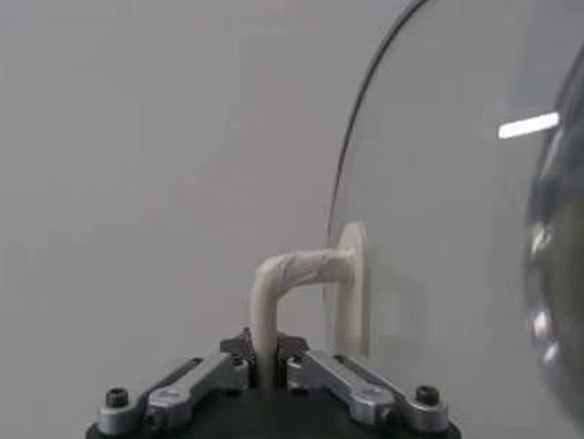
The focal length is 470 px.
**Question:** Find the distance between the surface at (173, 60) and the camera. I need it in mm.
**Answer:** It's about 577 millimetres away.

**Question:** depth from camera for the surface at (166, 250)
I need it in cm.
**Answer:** The depth is 54.9 centimetres.

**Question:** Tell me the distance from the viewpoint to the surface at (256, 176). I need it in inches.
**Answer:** Its depth is about 22.1 inches.

